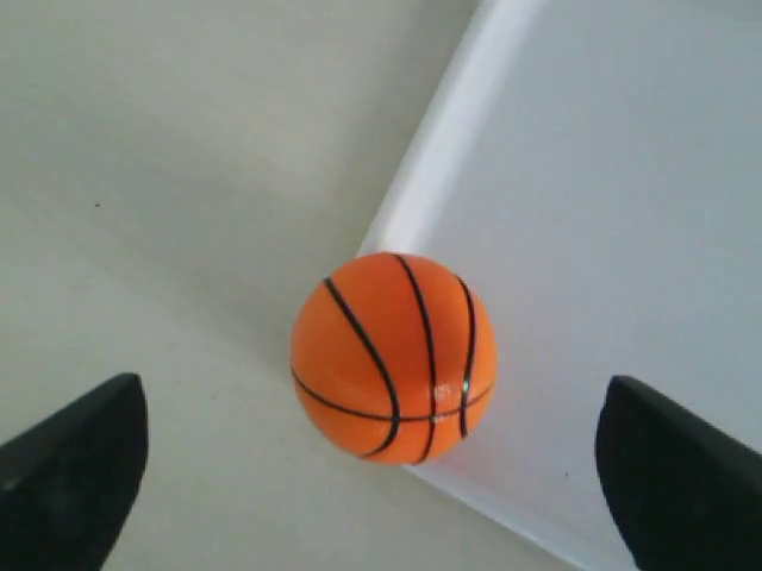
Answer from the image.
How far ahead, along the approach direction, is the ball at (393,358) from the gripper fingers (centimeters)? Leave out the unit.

2.4

